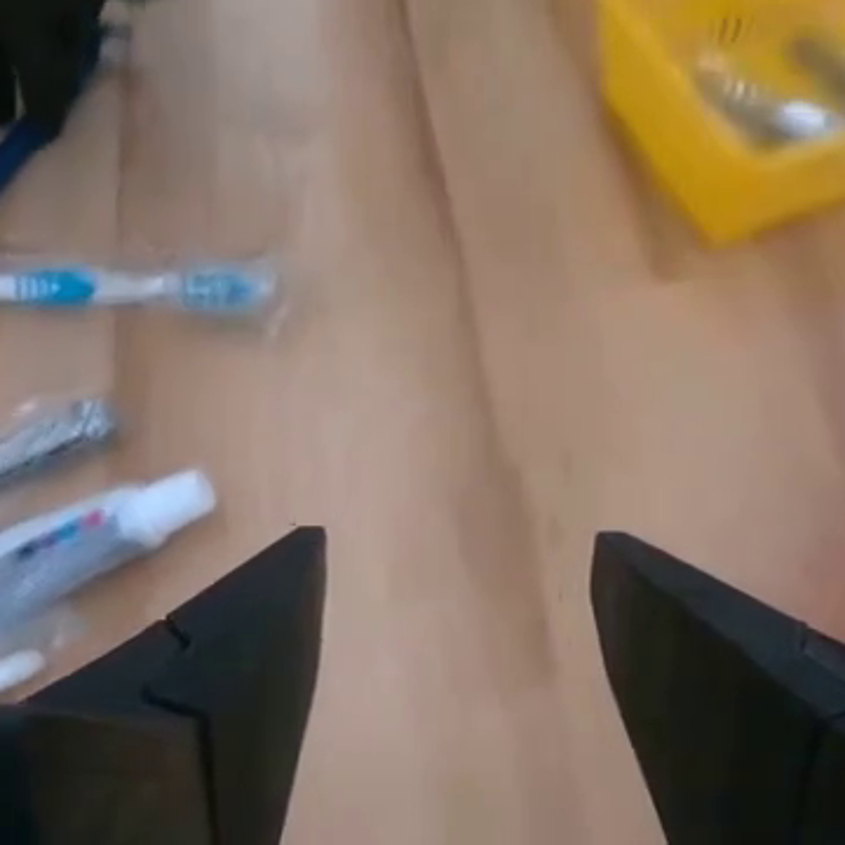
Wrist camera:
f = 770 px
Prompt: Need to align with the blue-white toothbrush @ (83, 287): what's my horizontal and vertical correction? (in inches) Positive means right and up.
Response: -5.2, 0.1

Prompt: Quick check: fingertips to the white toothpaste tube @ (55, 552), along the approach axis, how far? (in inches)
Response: 4.5

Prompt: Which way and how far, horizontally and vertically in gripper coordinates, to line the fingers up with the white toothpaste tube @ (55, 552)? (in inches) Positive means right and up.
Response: -4.7, -2.6

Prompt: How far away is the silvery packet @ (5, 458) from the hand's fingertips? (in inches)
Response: 8.3

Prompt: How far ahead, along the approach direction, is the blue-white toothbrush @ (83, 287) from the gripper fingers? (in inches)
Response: 7.7

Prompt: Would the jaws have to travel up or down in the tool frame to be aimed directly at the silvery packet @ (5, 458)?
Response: down

